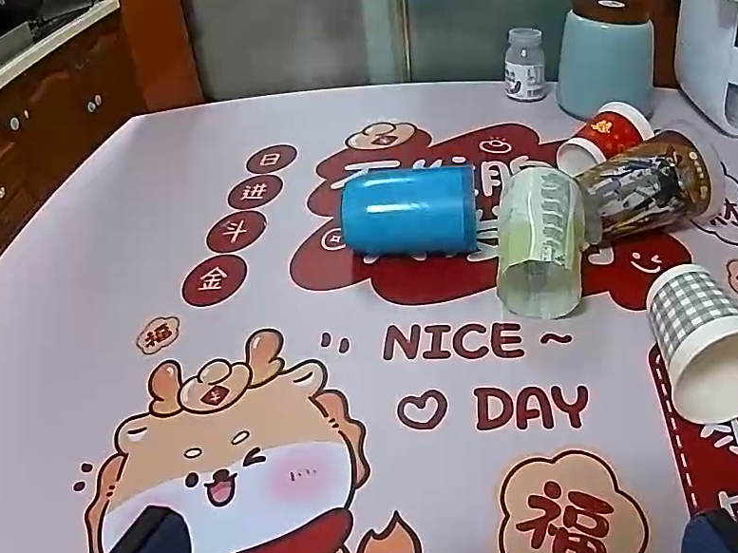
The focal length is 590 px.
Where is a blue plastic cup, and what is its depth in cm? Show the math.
Location: (402, 215)
Endpoints: (340, 216), (475, 209)
Span in pixels = sqrt((475 - 340)^2 + (216 - 209)^2) = 135 px
Actual span: about 10.1 cm
Depth = focal length * actual span / span in pixels = 590 * 10.1 / 135 = 44.1 cm
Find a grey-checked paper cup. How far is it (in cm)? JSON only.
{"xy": [710, 338], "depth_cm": 29.3}
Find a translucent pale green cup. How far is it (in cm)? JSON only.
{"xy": [539, 256], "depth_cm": 36.6}
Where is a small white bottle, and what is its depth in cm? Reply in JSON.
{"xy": [525, 63], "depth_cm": 62.8}
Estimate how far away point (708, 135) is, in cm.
59.9
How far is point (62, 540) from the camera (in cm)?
29.5
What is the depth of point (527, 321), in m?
0.401
